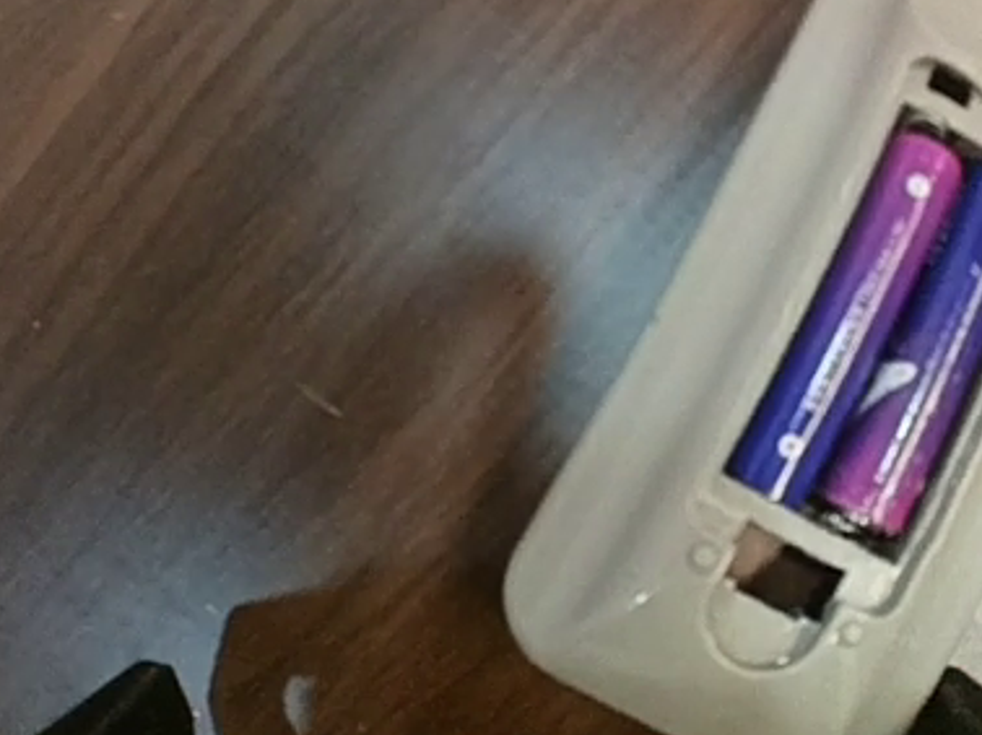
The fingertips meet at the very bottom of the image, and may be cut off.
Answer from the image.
Tell me the horizontal and vertical moves to align the end effector with the battery at [910, 196]. Answer in centimetres. Return JSON. Count right and up as positive.
=> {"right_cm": 3.8, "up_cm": 5.9}
Along the approach direction, how far is the battery at [910, 196] past the fingertips (centimetres)? Return JSON.
=> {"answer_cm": 1.9}
